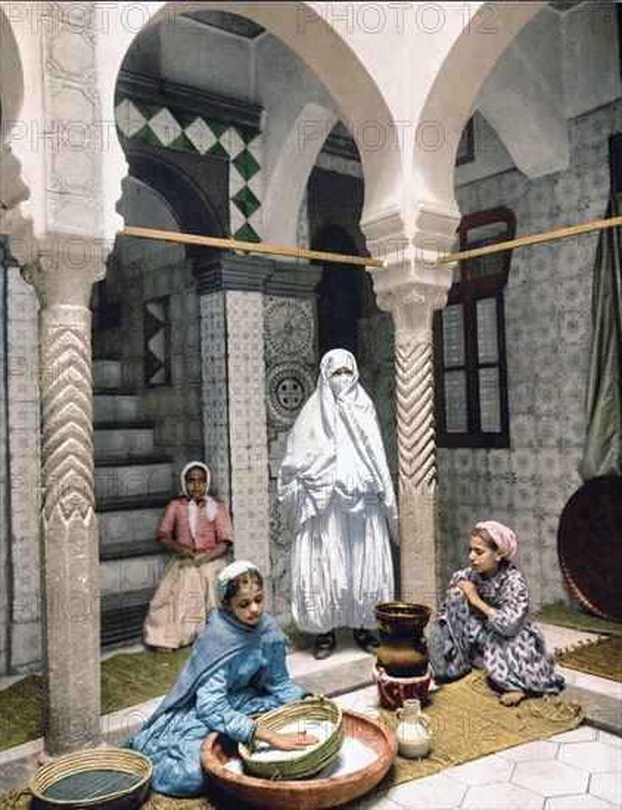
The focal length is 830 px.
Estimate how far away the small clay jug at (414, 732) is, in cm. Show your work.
Edges: (414, 698), (414, 759)
Real size ≈ 28.7 cm
Size in pixels = 759 - 698 = 61 px
Depth = focal length * real size / size in pixels = 830 * 28.7 / 61 = 390.5 cm
